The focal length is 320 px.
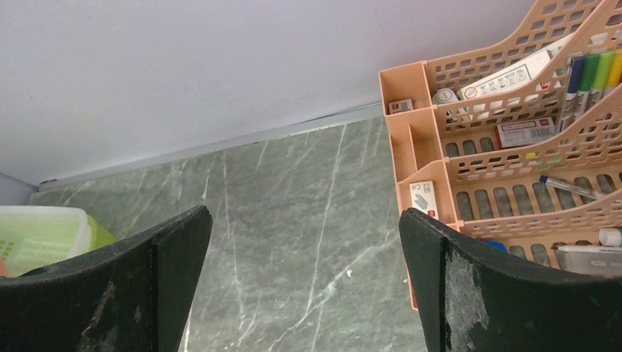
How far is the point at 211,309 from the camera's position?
19.61 inches

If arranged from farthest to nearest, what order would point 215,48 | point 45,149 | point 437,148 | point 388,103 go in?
1. point 45,149
2. point 388,103
3. point 215,48
4. point 437,148

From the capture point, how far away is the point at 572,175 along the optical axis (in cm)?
40.5

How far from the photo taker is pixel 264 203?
1.802 feet

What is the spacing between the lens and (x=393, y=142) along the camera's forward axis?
18.78 inches

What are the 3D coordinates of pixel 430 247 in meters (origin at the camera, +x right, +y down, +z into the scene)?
(0.042, 0.025, 0.112)

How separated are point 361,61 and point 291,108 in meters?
0.15

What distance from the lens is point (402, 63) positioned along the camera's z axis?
1.620ft

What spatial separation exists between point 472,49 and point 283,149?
341mm

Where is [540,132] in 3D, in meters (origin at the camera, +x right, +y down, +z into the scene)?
(0.311, -0.059, 0.427)

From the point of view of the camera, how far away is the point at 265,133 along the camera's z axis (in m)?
0.61

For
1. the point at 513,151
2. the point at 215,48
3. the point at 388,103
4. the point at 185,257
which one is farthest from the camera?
the point at 388,103

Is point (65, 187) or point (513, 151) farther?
point (65, 187)

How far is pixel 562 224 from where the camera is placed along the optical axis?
0.35m

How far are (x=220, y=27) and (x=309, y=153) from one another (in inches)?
9.41

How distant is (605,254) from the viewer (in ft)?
1.15

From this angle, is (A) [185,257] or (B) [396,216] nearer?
(A) [185,257]

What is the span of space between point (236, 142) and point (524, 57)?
0.49 metres

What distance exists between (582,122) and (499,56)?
17.6cm

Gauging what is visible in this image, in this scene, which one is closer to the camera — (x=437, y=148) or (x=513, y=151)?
(x=513, y=151)

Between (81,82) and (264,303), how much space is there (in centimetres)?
44.3

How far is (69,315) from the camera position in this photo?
63mm

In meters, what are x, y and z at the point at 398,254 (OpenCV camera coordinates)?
(0.120, 0.107, 0.442)
